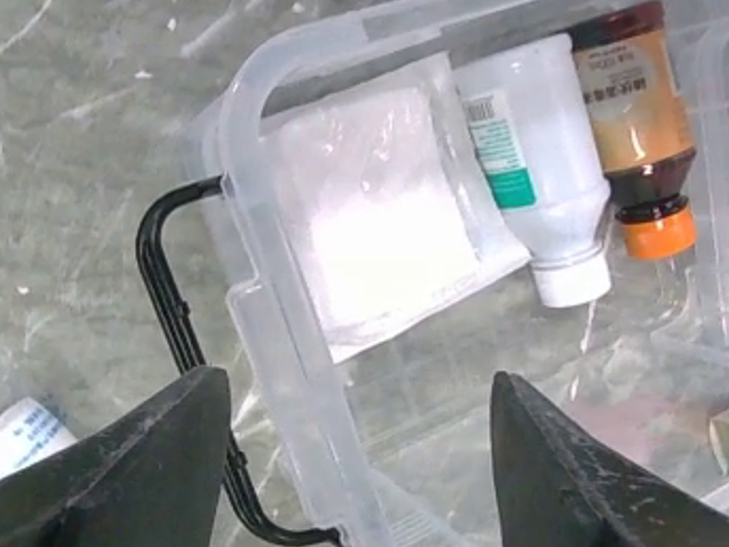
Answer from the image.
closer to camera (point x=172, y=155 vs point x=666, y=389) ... point x=172, y=155
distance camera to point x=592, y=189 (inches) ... 12.2
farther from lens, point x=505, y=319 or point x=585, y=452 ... point x=505, y=319
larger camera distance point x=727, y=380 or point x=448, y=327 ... point x=727, y=380
